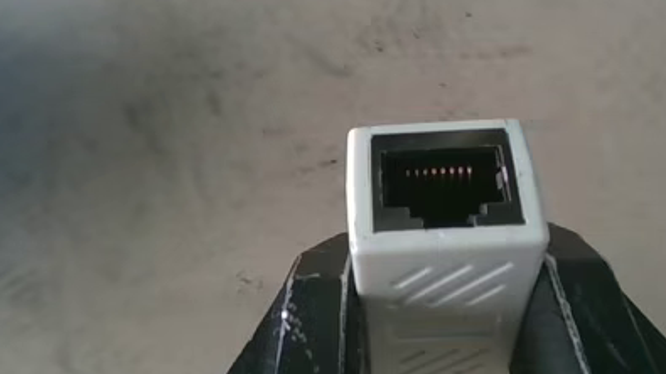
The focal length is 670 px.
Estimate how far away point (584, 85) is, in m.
0.165
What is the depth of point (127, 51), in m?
0.174
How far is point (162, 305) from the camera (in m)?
0.130
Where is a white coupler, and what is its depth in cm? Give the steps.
Position in the image: (442, 251)
Edge pixels: (351, 258), (546, 246)
Span in pixels = √((546 - 351)² + (258 - 246)²) = 195 px
Physical span ≈ 2.2 cm
Distance = focal length × physical span / span in pixels = 670 × 2.2 / 195 = 7.6 cm
